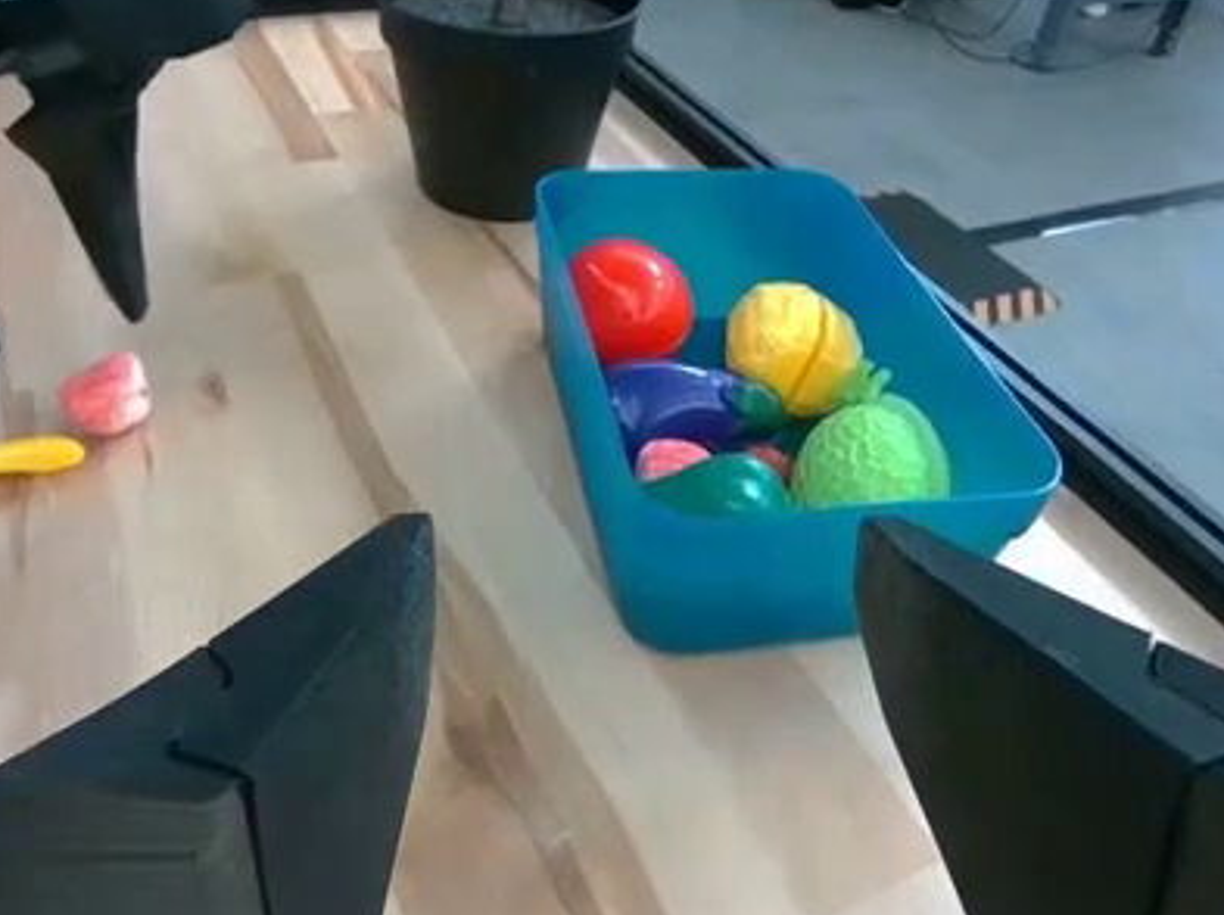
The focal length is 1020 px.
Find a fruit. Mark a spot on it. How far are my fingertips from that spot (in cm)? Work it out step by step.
Where the fingertips would meet: pixel (673, 558), depth ≈ 10.9 cm
Fruit: pixel (792, 337), depth ≈ 36.4 cm
Ahead = object depth − fingertip depth = 36.4 − 10.9 = 25.5 cm
Right of the fingertips ≈ 6.8 cm
Down from the fingertips ≈ -3.6 cm
Straight-line distance = √(ahead² + right² + down²) = √(25.5² + 6.8² + (-3.6)²) = 26.6 cm
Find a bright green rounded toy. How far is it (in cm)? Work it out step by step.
Position in the image: (870, 462)
Edge pixels: (799, 455), (939, 446)
Size in the image = √((939 − 799)² + (455 − 446)²) = 140 px
True size ≈ 4.3 cm
Distance from the camera = focal length × true size ÷ size in the image = 1020 × 4.3 ÷ 140 = 31.3 cm
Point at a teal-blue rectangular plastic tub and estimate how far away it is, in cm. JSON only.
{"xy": [724, 580], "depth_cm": 27.7}
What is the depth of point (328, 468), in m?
0.34
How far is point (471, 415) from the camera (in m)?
0.37
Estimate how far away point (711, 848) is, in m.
0.26
